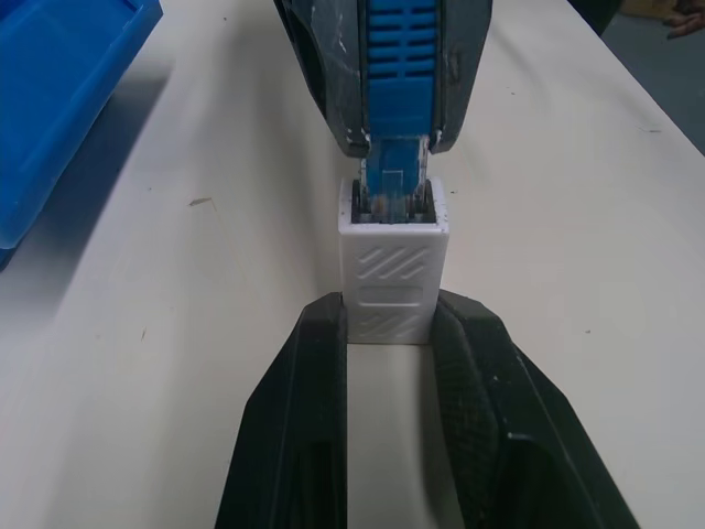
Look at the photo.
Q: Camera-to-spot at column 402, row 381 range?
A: 3.7 inches from the camera.
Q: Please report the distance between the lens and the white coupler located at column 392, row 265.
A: About 3.3 inches from the camera.
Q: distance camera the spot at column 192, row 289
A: The camera is 4.4 inches from the spot at column 192, row 289.
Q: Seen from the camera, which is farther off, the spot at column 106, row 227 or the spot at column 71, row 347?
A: The spot at column 106, row 227 lies farther out.
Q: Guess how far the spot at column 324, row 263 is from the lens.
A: It's 4.6 inches away.
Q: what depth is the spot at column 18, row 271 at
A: Depth: 4.6 inches.
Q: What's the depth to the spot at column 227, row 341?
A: It's roughly 4.1 inches from the lens.
